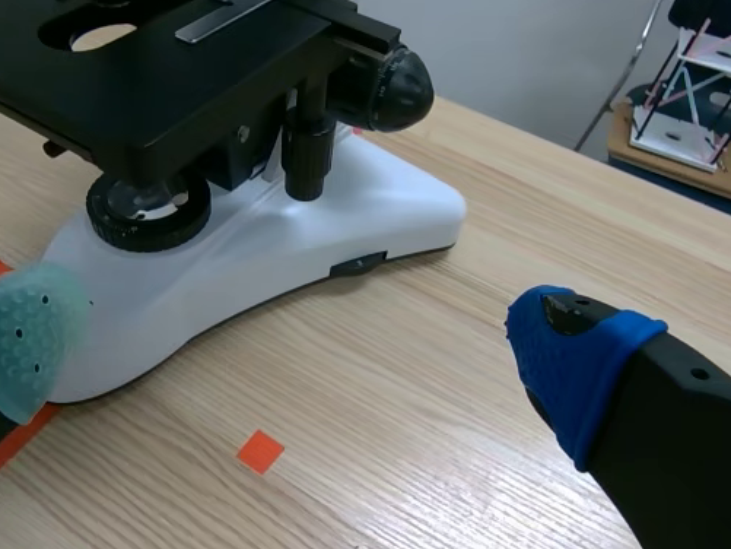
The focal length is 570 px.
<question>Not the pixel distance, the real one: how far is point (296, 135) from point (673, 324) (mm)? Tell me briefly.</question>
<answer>The segment joining point (296, 135) and point (673, 324) has a length of 301 millimetres.</answer>
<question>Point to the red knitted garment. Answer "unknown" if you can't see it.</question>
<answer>unknown</answer>
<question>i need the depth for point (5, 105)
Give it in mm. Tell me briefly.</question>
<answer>The depth of point (5, 105) is 194 millimetres.</answer>
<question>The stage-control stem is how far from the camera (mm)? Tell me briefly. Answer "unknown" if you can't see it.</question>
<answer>The stage-control stem is at a depth of 287 millimetres.</answer>
